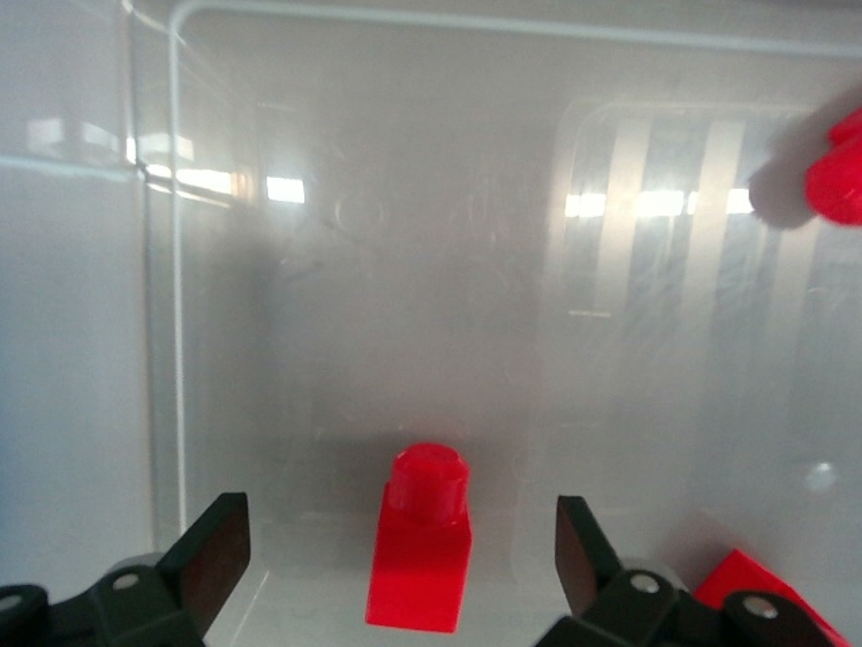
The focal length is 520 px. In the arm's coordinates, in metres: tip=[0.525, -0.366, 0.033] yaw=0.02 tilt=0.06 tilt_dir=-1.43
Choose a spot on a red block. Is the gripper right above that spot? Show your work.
Red block: pixel (420, 547)
Going straight down, the gripper lands at: (402, 523)
Offset right in the picture ≈ 0.006 m
Offset up in the picture ≈ -0.008 m
Picture right, in the arm's axes = (cos(yaw), sin(yaw)) = (cos(0.02), sin(0.02)) = (1.000, 0.020)
Picture up, in the arm's axes = (-sin(yaw), cos(yaw)) = (-0.020, 1.000)
Move = offset right × picture right + offset up × picture up = 0.006 × (1.000, 0.020) + (-0.008) × (-0.020, 1.000) = (0.006, -0.008) m
Goal = tip + move = (0.525, -0.366) + (0.006, -0.008) = (0.531, -0.374) m
Length of the move = √(0.006² + (-0.008)²) = 0.010 m
Lined up (within 0.02 m)? 0.010 < 0.02, so yes
